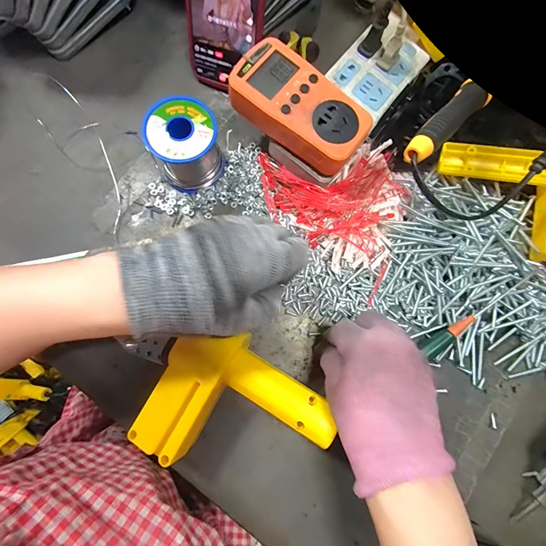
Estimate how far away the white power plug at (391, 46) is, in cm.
30.4
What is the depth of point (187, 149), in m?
0.268
